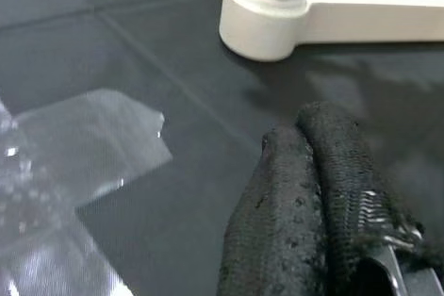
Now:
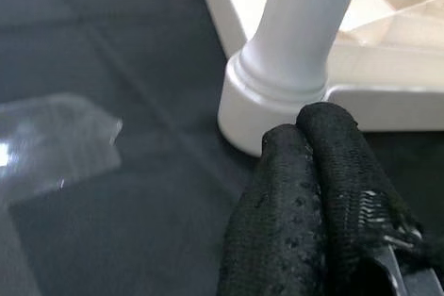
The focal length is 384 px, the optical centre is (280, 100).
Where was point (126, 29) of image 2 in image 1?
[144, 15]
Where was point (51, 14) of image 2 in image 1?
[65, 5]
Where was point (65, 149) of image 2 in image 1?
[115, 147]
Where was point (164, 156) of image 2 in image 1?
[211, 145]
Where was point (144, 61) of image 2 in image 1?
[169, 48]
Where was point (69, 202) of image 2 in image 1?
[131, 200]
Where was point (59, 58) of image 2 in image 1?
[85, 52]
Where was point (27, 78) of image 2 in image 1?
[59, 77]
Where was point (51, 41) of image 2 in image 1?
[72, 34]
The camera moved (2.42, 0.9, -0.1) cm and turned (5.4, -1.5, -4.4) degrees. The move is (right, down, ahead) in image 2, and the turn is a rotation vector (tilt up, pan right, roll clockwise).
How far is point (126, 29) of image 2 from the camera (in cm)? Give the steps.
Same point in image 1: (144, 15)
Lens distortion: small
With the camera's turn undone = (144, 15) rotated by (-5.4, 1.5, 4.4) degrees = (163, 43)
Disparity in x = 163 - 126 = 37 px
Pixels from centre = 163 - 280 = -117 px
Depth = (focal length · move right - pixels from centre · move ahead) / disparity = (384 · 2.42 - (-117) · (-0.1)) / 37 = (929.28 - 11.7) / 37 = 917.58 / 37 = 24.8 cm
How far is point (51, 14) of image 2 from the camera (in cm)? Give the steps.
Same point in image 1: (65, 5)
Lens distortion: small
With the camera's turn undone = (65, 5) rotated by (-5.4, 1.5, 4.4) degrees = (88, 28)
Disparity in x = 88 - 51 = 37 px
Pixels from centre = 88 - 280 = -192 px
Depth = (focal length · move right - pixels from centre · move ahead) / disparity = (384 · 2.42 - (-192) · (-0.1)) / 37 = (929.28 - 19.2) / 37 = 910.08 / 37 = 24.6 cm
